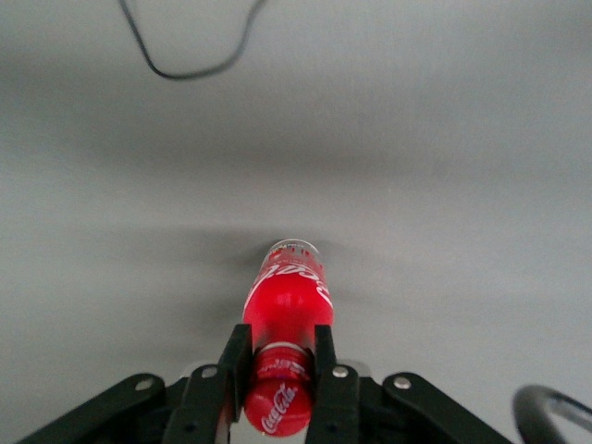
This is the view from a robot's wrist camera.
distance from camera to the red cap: 12.1 centimeters
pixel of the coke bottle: x=287, y=291
